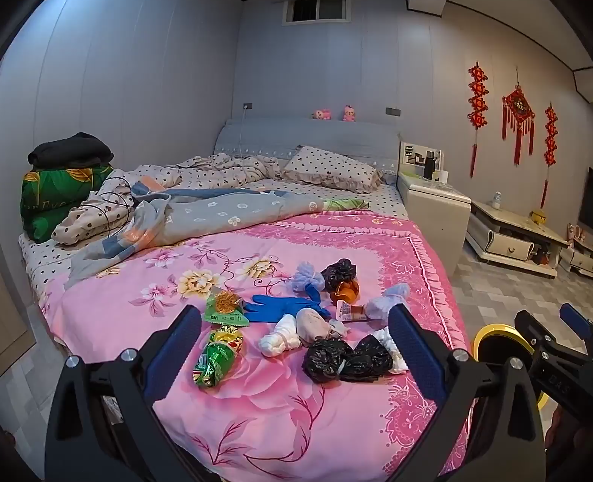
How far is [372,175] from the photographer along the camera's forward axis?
1.750m

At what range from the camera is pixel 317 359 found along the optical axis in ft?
0.856

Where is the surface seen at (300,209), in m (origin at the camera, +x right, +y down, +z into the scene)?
(0.017, -0.131, 0.952)

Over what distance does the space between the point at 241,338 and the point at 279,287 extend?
190 mm

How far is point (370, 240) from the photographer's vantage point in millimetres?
720

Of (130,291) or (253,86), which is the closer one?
(130,291)

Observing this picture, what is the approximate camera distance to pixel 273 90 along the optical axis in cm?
233.1

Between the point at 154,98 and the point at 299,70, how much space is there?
5.294 feet

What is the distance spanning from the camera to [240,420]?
197 mm

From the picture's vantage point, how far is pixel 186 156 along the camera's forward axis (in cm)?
207.8

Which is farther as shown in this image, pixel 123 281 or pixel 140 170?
pixel 140 170

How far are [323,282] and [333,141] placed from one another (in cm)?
197.0

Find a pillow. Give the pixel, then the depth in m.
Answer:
[330,170], 1.788 m

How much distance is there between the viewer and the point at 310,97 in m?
2.244

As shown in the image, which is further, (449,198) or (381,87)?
(381,87)

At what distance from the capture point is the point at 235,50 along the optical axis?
2.192 meters

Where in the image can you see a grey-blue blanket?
[219, 217]

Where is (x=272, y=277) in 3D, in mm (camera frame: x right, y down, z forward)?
(-54, 84, 525)

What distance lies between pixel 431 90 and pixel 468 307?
7.040 ft
